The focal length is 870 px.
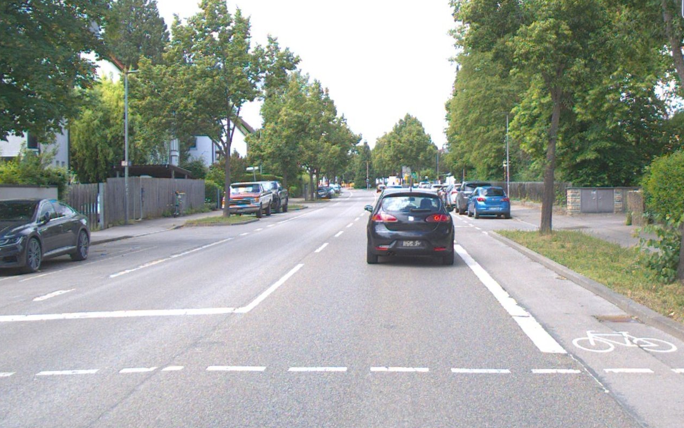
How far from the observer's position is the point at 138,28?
73.7 m

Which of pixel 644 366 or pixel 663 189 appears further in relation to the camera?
pixel 663 189

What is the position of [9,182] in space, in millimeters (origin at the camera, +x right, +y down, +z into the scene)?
(-10603, -984, 28908)

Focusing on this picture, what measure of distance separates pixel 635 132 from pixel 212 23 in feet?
65.8

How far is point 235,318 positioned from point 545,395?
15.4 feet

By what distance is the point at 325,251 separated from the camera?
19.9 m

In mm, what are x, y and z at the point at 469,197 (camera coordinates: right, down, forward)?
(6724, -816, 45529)

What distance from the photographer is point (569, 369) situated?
24.0 ft

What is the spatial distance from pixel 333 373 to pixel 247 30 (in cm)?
3549

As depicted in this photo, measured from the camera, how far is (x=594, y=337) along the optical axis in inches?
349

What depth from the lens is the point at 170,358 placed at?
25.9 ft

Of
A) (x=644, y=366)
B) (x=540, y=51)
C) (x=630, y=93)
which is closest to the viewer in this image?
(x=644, y=366)

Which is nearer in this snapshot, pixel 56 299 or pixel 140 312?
pixel 140 312

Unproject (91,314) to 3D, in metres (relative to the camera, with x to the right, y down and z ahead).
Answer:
(-3.06, 1.17, 11.04)

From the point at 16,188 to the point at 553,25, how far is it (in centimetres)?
1662

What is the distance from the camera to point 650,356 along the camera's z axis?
7.80 m

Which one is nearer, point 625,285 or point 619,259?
point 625,285

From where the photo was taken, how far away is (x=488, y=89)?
64971 millimetres

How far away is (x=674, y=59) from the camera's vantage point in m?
12.4

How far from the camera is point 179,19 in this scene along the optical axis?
41.5 metres

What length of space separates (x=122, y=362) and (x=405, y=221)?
29.1 ft

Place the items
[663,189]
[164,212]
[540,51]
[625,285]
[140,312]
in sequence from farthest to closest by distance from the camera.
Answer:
[164,212], [663,189], [540,51], [625,285], [140,312]

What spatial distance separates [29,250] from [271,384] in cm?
1196
